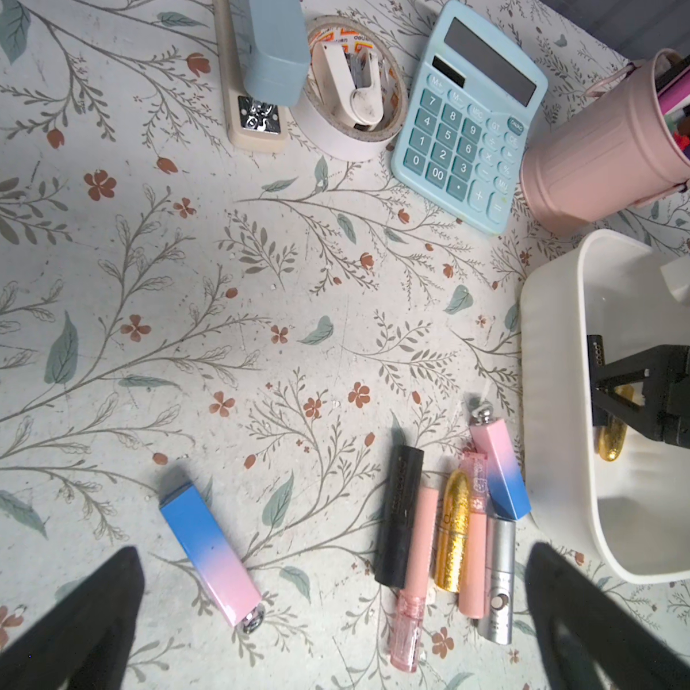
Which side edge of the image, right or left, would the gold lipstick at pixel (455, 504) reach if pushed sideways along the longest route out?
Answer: left
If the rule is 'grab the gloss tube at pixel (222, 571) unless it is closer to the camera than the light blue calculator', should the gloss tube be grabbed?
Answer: no
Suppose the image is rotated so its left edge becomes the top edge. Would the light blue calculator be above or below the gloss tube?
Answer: below
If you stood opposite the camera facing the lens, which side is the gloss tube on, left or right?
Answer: right
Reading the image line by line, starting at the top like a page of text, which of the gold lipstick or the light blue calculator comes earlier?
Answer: the light blue calculator
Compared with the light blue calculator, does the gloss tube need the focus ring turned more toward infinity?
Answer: no
